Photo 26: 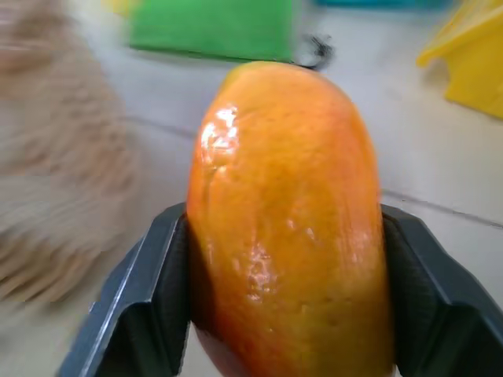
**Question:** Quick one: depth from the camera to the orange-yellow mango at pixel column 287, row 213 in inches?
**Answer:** 2.5 inches

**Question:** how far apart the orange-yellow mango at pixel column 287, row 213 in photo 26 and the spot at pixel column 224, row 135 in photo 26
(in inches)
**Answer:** 1.0 inches

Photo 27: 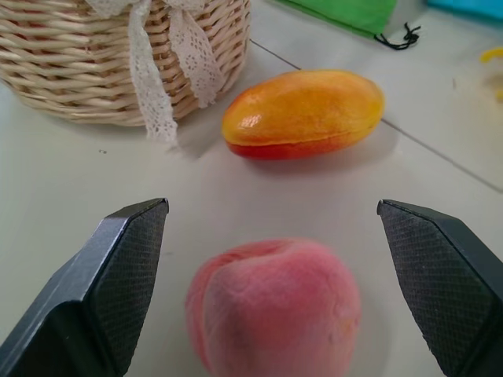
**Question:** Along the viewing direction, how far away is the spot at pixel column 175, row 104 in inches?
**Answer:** 8.6 inches

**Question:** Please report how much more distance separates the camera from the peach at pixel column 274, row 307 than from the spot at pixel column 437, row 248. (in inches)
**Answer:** 0.9 inches

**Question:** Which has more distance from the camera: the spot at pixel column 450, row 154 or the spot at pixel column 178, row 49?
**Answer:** the spot at pixel column 450, row 154

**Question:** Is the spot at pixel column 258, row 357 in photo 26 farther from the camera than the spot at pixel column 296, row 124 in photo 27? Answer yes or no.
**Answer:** no

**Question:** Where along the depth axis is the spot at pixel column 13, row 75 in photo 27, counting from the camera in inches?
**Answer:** 7.9 inches

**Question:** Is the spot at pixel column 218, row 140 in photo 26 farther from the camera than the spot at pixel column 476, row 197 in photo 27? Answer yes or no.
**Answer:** no

